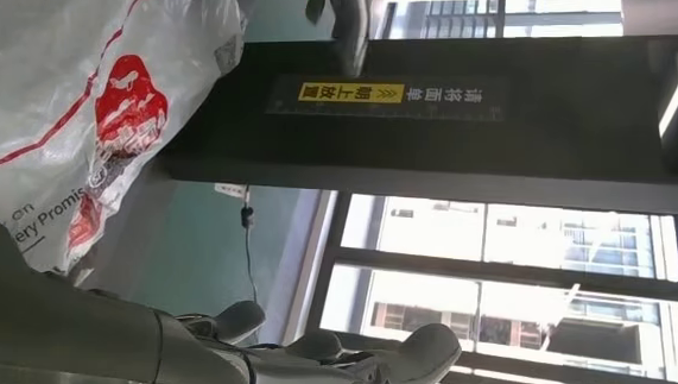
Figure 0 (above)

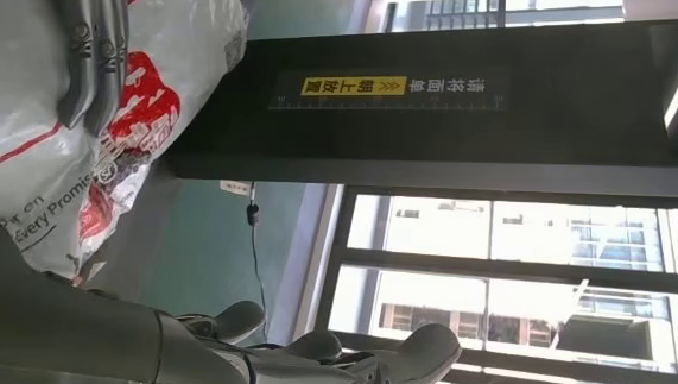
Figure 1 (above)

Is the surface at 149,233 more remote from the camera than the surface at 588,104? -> yes
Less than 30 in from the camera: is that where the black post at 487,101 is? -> yes
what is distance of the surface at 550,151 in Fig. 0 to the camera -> Its depth is about 14.8 in.
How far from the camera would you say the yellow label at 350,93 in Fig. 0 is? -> The camera is 17.6 in from the yellow label at 350,93 in Fig. 0.
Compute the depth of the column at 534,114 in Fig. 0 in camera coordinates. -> 15.6 in from the camera.
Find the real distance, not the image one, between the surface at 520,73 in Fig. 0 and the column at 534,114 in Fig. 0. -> Close to 1.7 in.
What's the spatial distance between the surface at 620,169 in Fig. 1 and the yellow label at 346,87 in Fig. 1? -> It's about 8.8 in.
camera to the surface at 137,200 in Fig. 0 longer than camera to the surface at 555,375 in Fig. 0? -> no
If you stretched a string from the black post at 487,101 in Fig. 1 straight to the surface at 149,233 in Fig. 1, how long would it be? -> It's about 12.1 in.
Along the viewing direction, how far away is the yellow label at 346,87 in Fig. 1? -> Close to 17.8 in.
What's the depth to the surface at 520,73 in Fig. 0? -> Somewhere near 16.5 in.
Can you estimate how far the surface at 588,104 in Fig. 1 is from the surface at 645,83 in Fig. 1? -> They're about 1.6 in apart.
